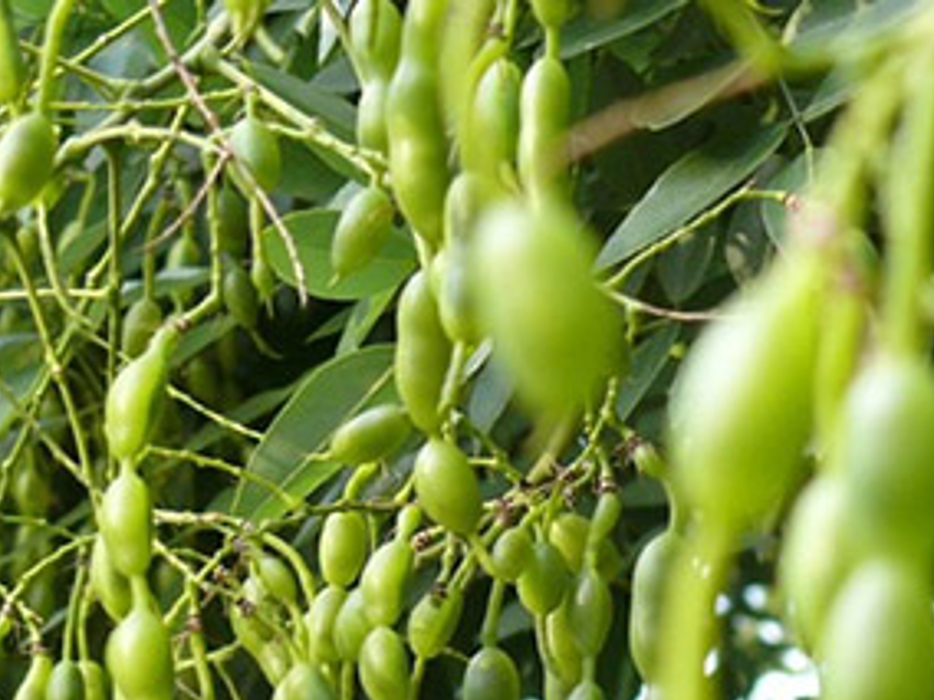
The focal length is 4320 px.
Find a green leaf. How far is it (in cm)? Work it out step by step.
Pixel: (688, 195)
Edge pixels: (596, 257), (784, 126)
Apparent span = sqrt((784 - 596)^2 + (257 - 126)^2) = 229 px
True span: about 3.0 cm
Depth = focal length * true span / apparent span = 4320 * 3.0 / 229 = 56.6 cm
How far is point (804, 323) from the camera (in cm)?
31.9
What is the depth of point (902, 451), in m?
0.311
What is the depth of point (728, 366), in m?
0.319
